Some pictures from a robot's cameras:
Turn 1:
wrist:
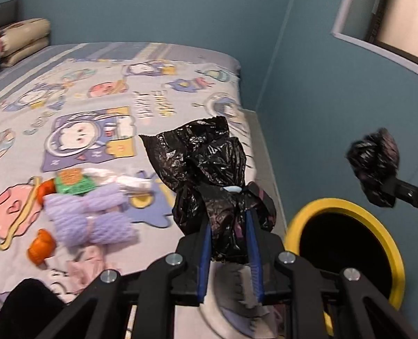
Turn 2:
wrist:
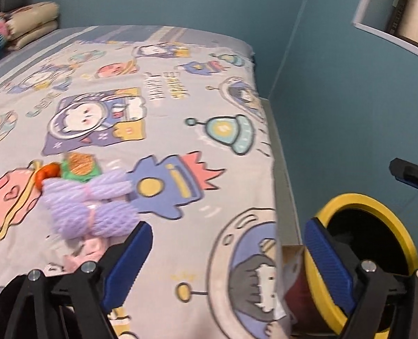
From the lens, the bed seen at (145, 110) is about 504 millimeters away.
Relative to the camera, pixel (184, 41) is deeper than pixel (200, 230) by 717 millimeters.
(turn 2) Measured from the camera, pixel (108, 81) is 592 millimeters away.
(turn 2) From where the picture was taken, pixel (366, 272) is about 59 millimeters away.
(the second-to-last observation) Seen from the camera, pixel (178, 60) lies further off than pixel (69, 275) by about 814 millimeters.
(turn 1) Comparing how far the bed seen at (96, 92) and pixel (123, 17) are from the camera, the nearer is the bed seen at (96, 92).
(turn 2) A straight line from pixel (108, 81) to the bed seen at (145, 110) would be 231 millimeters long.
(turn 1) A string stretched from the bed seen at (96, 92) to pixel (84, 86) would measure 105 millimeters.
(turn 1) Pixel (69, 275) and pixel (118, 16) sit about 1822 millimeters from each other.
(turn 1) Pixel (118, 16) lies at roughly 1290 millimeters from the camera.
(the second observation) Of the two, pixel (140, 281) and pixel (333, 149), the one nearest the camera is pixel (140, 281).
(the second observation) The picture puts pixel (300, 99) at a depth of 1096 millimeters.
